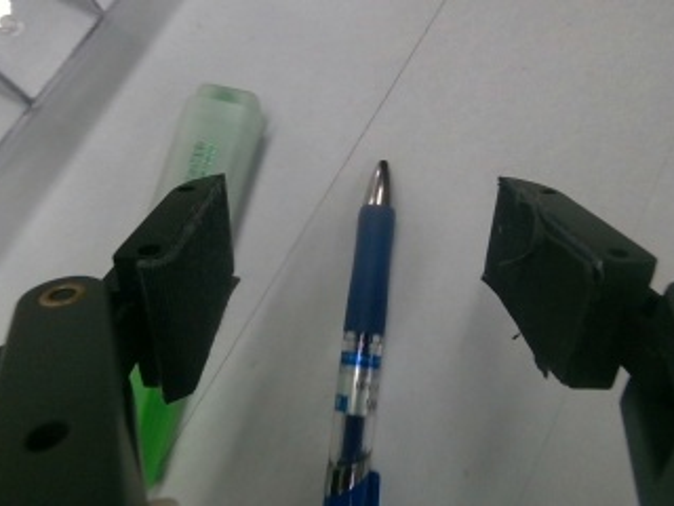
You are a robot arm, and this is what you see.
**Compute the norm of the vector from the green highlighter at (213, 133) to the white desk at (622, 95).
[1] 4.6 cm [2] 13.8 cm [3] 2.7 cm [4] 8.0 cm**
2

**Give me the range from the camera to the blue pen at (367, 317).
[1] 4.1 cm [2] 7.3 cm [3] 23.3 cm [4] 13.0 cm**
4

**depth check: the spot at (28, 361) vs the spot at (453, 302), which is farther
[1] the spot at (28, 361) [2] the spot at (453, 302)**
2

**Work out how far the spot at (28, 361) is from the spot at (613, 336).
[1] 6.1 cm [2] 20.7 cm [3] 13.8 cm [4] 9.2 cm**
4

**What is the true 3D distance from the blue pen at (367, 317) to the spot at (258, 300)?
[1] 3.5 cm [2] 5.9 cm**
1

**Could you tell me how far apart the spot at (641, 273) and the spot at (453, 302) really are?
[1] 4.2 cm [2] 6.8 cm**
2

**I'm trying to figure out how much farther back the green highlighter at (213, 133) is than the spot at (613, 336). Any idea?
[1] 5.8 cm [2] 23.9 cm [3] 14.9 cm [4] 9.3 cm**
1

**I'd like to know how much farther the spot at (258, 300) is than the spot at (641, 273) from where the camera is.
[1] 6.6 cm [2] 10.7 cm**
1

